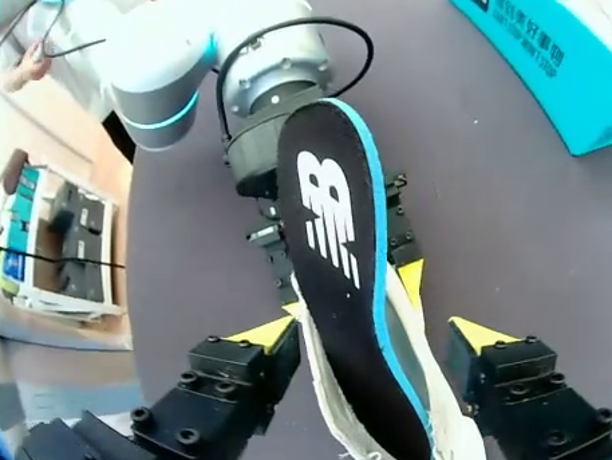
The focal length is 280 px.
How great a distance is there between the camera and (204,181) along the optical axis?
0.373 meters

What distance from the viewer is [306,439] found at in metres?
0.235

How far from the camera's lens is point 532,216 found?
0.683 feet

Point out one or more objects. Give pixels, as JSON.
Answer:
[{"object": "insole", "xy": [343, 276]}]

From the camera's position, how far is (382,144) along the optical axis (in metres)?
0.289

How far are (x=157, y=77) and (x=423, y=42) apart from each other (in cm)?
34.4

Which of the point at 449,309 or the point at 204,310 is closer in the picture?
the point at 449,309

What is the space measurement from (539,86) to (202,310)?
0.486 meters

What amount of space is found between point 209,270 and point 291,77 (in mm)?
237

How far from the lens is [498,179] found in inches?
9.09

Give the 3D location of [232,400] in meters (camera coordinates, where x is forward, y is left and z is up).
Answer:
(0.075, 0.026, -0.052)

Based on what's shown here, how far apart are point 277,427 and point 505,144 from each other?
15.45 inches

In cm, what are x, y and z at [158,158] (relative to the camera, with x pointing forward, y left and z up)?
(43.7, 26.5, 11.6)

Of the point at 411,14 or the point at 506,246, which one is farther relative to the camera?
the point at 411,14

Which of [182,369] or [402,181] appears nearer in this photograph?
[402,181]

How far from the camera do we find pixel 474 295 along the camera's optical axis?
21.4cm

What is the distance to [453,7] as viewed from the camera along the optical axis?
315mm

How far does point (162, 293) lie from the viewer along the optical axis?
353 mm
